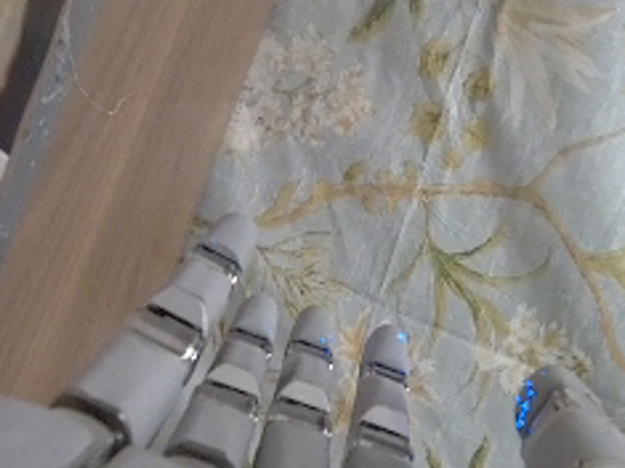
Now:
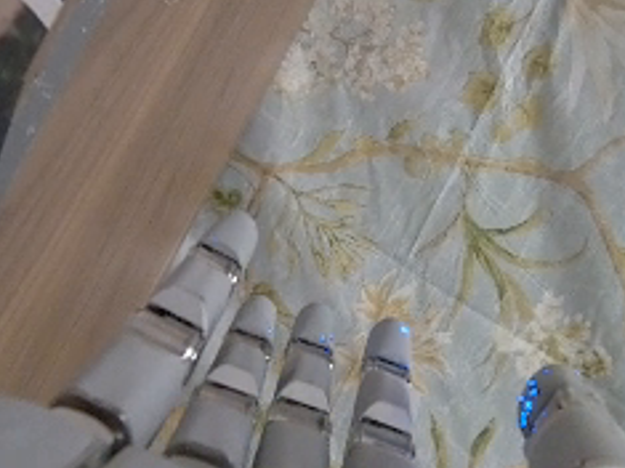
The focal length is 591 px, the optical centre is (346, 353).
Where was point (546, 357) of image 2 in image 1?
[528, 368]
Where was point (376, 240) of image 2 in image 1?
[346, 282]
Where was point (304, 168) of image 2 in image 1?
[266, 223]
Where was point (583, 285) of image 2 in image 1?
[553, 294]
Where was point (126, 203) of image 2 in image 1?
[95, 301]
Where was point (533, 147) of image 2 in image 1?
[485, 168]
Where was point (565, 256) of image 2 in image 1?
[531, 268]
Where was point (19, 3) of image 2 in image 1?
out of view
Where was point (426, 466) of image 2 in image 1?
out of view
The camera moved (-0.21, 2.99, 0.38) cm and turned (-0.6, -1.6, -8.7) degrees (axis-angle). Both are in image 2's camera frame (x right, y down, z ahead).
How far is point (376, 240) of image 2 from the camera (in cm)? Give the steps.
Match in image 1: (346, 282)
Lens distortion: small, but non-square pixels can throw off triangulation
Depth ≈ 52.5 cm
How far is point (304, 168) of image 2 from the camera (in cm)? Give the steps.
Match in image 1: (266, 223)
Lens distortion: small, but non-square pixels can throw off triangulation
Depth ≈ 52.0 cm
